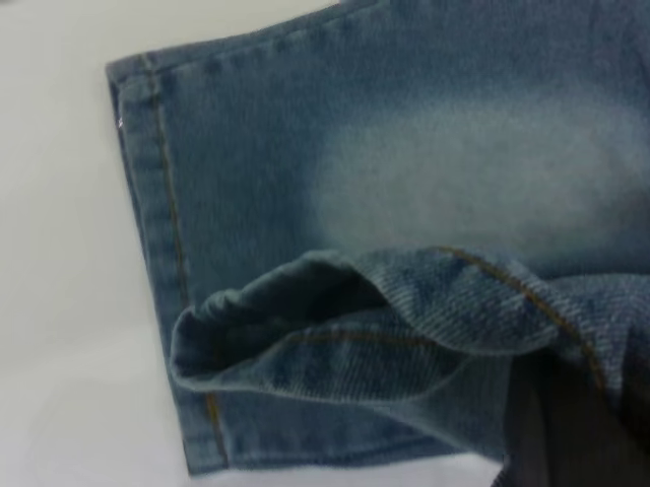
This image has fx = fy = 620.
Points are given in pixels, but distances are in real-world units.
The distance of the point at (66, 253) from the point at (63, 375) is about 5.5 cm.
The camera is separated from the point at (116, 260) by 28.3 cm.
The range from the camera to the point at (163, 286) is 27.6 cm.
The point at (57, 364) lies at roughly 26.8 cm from the camera.
